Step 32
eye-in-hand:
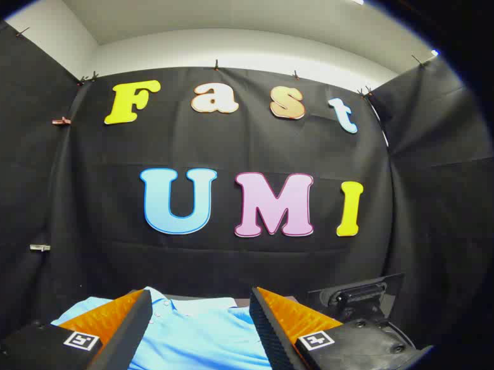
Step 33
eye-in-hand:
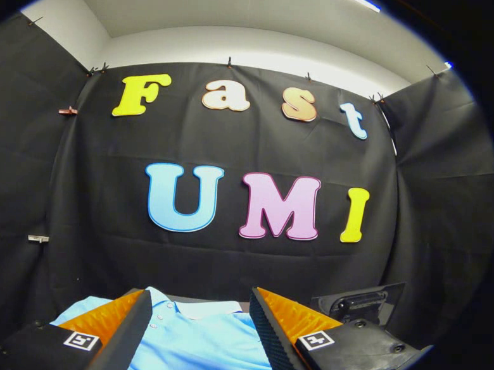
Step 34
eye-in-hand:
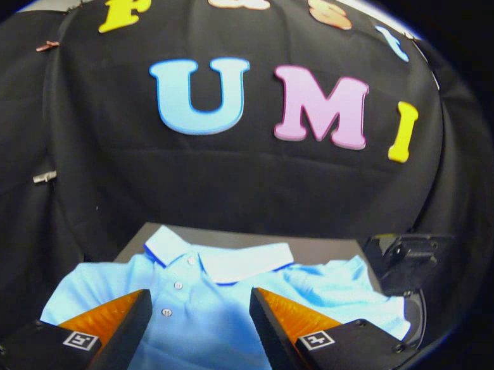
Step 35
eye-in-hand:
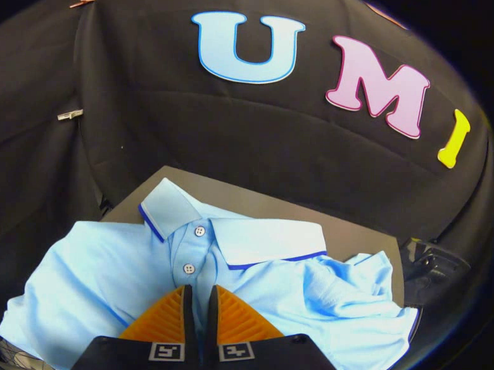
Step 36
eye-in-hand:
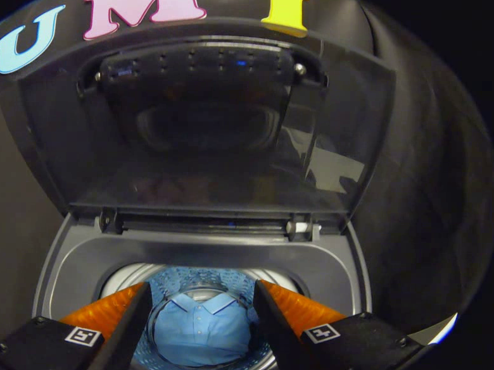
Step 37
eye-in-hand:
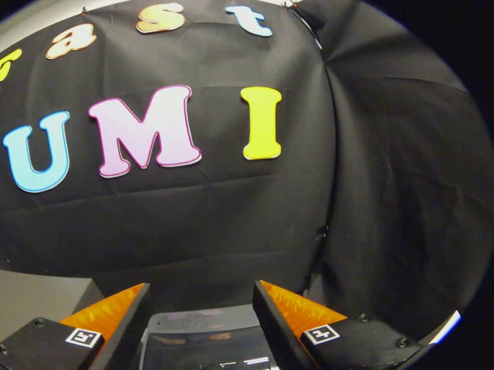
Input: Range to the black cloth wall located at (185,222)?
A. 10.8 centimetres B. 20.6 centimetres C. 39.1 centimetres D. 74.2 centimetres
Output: D. 74.2 centimetres
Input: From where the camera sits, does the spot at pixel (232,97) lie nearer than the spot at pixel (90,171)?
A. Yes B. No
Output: B. No
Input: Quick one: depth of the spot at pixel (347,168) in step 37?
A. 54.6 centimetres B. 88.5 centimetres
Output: B. 88.5 centimetres
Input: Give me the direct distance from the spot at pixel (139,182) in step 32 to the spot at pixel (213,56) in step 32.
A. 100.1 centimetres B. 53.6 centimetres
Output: A. 100.1 centimetres
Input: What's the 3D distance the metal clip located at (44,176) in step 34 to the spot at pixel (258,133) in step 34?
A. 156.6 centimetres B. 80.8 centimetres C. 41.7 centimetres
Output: B. 80.8 centimetres
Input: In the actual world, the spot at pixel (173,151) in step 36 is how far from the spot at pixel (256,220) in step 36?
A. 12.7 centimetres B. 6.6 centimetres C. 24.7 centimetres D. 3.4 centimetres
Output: A. 12.7 centimetres
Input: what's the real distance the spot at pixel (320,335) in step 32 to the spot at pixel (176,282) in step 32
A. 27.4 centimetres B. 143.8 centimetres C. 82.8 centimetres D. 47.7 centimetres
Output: C. 82.8 centimetres
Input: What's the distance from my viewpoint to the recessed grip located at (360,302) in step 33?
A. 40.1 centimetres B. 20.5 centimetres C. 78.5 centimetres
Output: A. 40.1 centimetres
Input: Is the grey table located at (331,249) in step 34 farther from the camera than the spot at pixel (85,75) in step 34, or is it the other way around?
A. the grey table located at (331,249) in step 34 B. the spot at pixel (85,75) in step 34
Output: B. the spot at pixel (85,75) in step 34
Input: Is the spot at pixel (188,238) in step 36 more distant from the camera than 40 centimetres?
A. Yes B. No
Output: B. No
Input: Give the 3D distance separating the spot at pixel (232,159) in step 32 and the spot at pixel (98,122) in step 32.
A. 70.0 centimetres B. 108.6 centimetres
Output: A. 70.0 centimetres
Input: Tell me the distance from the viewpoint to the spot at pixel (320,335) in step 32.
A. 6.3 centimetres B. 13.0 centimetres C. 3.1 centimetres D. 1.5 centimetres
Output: A. 6.3 centimetres
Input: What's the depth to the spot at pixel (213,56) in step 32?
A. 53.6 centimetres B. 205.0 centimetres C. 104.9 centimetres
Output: C. 104.9 centimetres
